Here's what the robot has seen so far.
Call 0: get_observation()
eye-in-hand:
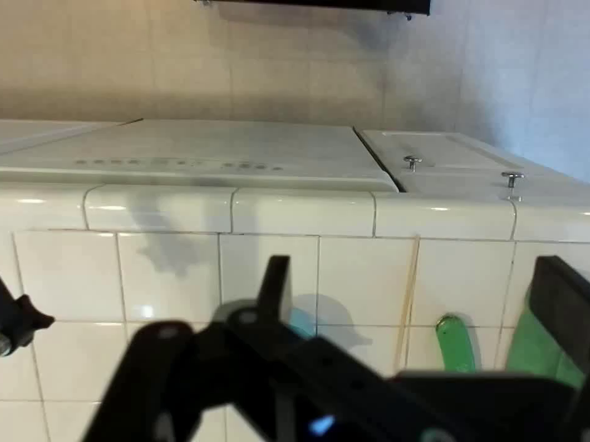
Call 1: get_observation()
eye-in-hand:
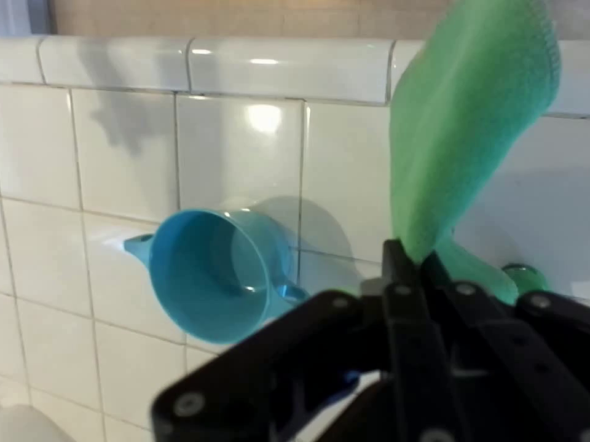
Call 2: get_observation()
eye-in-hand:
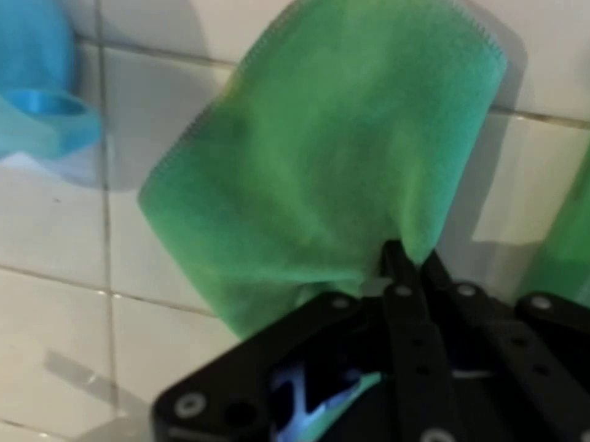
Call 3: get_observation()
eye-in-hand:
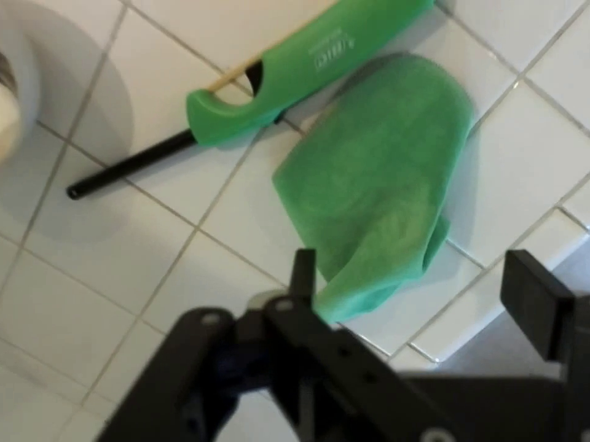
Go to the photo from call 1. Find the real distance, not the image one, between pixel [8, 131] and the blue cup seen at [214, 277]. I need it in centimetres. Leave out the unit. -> 26
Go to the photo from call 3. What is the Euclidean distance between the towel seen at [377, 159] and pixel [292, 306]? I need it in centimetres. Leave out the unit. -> 19
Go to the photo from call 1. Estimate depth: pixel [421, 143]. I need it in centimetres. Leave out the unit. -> 15
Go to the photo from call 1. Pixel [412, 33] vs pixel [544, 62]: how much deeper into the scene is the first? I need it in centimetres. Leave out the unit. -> 100
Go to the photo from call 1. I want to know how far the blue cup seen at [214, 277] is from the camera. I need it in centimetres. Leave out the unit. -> 37
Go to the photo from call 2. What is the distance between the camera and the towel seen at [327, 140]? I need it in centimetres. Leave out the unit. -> 16
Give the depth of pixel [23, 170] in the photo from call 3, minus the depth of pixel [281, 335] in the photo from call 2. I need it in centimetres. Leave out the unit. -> 26
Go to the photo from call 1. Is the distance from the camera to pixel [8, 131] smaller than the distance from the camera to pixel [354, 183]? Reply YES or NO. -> NO
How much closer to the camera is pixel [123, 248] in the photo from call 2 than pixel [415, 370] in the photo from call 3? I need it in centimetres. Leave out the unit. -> 16
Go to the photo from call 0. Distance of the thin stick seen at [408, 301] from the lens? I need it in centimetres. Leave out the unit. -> 52
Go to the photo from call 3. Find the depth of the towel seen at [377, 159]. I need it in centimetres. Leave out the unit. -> 29
